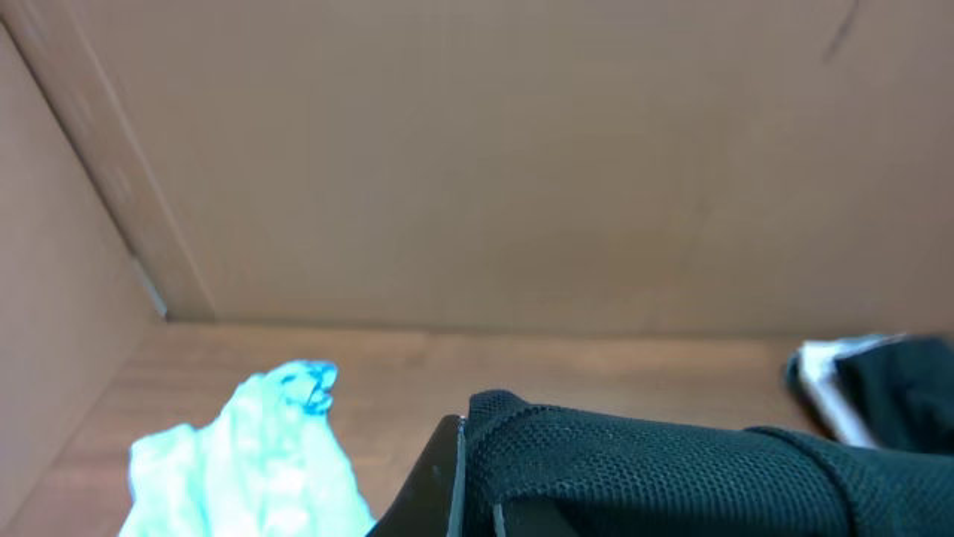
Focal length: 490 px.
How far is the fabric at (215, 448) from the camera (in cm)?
66.3
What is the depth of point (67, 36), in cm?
55.3
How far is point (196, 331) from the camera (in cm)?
85.7
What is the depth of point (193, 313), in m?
0.888
